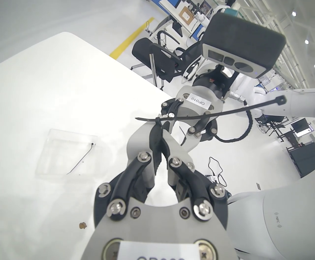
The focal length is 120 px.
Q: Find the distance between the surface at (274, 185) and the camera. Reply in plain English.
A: I'd say 2509mm.
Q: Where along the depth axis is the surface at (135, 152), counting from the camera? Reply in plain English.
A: I'd estimate 96mm.
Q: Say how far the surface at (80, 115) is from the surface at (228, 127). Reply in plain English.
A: Somewhere around 3013mm.
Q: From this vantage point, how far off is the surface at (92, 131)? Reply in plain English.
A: Its depth is about 312mm.
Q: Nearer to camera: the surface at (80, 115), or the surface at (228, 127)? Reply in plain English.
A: I'd say the surface at (80, 115).
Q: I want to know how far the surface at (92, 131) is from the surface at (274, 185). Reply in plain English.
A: Just about 3788mm.
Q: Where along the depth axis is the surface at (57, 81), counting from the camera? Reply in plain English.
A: It's about 319mm away.
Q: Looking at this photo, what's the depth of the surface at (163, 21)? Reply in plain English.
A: 2264mm, roughly.
